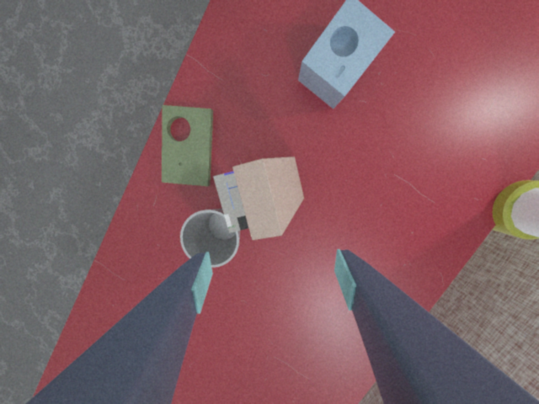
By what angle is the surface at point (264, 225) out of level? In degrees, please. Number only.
12
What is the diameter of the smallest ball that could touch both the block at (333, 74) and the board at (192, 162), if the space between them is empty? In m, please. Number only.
0.14
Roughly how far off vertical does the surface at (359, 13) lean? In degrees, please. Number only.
90
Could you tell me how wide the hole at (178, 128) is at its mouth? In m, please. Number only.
0.04
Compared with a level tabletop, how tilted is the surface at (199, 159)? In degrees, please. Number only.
0
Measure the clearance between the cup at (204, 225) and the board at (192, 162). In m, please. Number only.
0.04
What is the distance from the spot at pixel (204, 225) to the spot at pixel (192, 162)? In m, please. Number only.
0.10
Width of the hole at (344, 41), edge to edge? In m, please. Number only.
0.03
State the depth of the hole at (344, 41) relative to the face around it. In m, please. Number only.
0.02
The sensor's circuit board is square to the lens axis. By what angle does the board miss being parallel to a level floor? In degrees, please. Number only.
9
